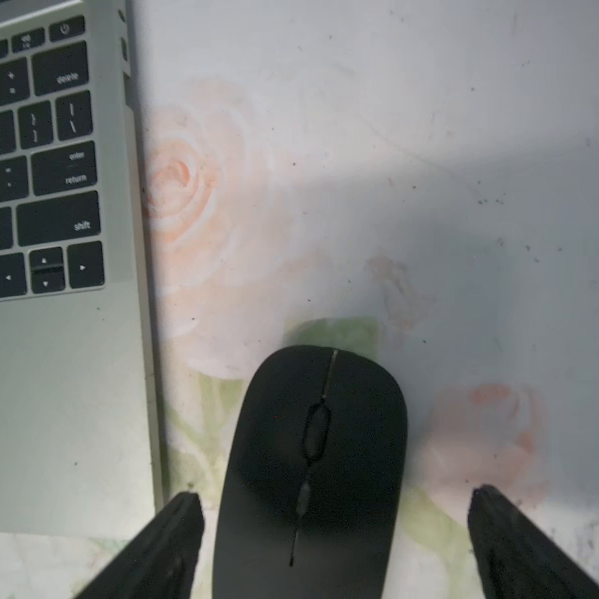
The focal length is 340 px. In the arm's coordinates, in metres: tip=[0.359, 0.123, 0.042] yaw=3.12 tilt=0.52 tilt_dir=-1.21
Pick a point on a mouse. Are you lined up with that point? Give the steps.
Mouse: at (313, 442)
Going straight down, the gripper lands at: (334, 484)
Gap right in the image ≈ -0.006 m
Gap up in the image ≈ 0.012 m
Image right, in the arm's axes = (cos(yaw), sin(yaw)) = (cos(3.12), sin(3.12)) = (-1.000, 0.022)
Image up, in the arm's axes = (-sin(yaw), cos(yaw)) = (-0.022, -1.000)
Move = gap right · image right + gap up · image up = -0.006 · (-1.000, 0.022) + 0.012 · (-0.022, -1.000) = (0.006, -0.012) m
New position = tip + move = (0.359, 0.123) + (0.006, -0.012) = (0.365, 0.111) m
Length of the move = √(0.006² + (-0.012)²) = 0.013 m
Lined up (within 0.02 m)? 0.013 < 0.02, so yes
